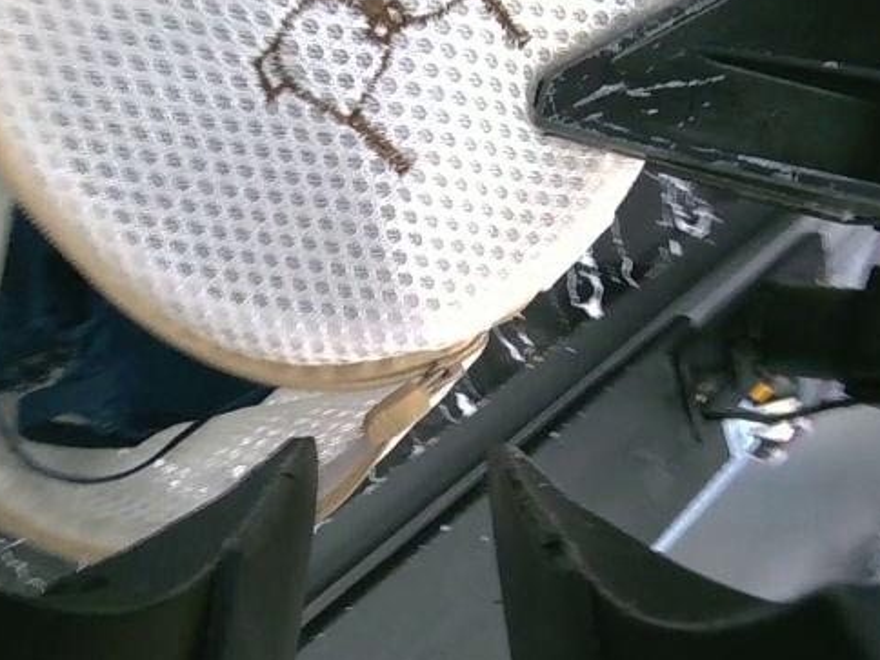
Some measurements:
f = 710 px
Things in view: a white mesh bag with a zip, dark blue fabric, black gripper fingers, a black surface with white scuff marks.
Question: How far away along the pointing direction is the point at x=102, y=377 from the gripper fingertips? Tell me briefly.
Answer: Something like 0.042 m.

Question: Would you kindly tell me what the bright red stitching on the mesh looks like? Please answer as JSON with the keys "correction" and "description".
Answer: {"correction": "The stitching is brown, not bright red.", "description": "It is a line design sewn onto the white mesh."}

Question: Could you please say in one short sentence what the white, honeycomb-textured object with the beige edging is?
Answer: It is a zipped mesh laundry bag.

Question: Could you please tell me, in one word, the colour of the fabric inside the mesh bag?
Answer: Blue

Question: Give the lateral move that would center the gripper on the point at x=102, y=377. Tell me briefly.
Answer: Should be 0.086 m left.

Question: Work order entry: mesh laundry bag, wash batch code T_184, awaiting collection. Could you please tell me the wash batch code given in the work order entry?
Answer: Batch code T_184

